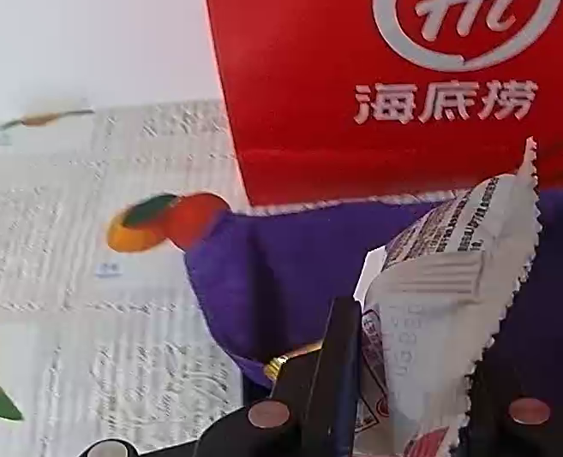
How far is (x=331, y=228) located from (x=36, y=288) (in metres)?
0.188

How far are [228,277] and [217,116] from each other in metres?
0.168

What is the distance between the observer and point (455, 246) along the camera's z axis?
0.317 ft

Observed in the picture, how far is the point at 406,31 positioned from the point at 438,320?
0.536 feet

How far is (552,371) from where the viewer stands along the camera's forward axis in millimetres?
241

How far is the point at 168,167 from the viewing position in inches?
14.18

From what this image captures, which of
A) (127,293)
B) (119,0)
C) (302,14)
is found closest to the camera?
(302,14)

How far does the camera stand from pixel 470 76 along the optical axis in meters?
0.238

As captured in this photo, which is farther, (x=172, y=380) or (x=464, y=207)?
(x=172, y=380)

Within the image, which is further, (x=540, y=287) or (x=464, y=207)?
(x=540, y=287)

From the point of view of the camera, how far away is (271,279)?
0.274 m

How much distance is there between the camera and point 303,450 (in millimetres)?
74

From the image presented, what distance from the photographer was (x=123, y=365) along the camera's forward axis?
272 mm

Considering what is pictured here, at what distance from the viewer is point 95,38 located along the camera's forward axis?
1.163 ft

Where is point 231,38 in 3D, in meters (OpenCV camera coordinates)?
(-0.024, -0.083, 0.224)

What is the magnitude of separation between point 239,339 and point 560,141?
0.218 meters

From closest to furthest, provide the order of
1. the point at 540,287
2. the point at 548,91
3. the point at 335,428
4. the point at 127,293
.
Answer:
the point at 335,428 < the point at 548,91 < the point at 540,287 < the point at 127,293

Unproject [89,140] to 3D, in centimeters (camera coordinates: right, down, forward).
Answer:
(-14.9, -6.3, 38.0)

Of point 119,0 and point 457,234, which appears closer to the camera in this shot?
point 457,234

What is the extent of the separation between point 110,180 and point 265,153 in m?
0.128

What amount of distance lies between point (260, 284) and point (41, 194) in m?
0.192

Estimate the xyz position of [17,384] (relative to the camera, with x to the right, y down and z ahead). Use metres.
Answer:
(-0.154, 0.090, 0.265)

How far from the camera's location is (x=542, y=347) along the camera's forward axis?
25.0 cm
